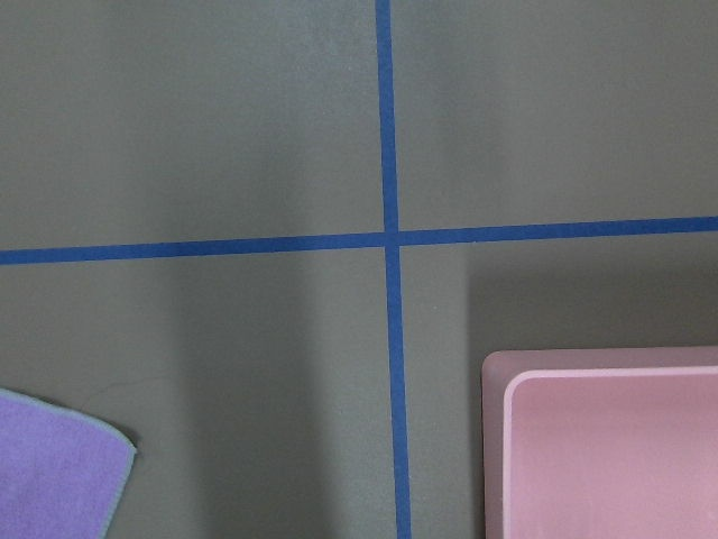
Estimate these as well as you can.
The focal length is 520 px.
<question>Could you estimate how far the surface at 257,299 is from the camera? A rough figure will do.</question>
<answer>363 millimeters.</answer>
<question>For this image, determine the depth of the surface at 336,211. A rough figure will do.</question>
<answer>359 millimeters.</answer>
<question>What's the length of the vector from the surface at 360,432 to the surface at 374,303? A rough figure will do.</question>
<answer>91 millimeters.</answer>
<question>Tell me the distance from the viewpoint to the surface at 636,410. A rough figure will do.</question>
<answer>351 millimeters.</answer>
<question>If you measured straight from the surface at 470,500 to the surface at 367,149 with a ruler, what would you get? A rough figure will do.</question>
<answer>253 millimeters.</answer>
